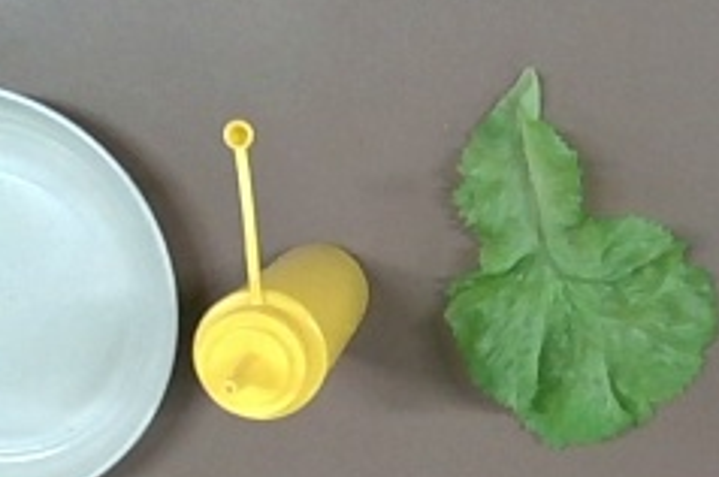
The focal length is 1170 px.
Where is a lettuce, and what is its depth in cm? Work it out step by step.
Location: (584, 318)
Endpoints: (459, 179), (660, 404)
Size in pixels = √((660 - 459)² + (404 - 179)²) = 302 px
True size ≈ 14.1 cm
Distance from the camera = focal length × true size / size in pixels = 1170 × 14.1 / 302 = 54.6 cm
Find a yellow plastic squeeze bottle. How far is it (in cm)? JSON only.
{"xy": [270, 342], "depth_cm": 40.0}
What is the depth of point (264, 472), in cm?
57.4
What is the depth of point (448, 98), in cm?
53.2
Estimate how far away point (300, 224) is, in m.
0.55
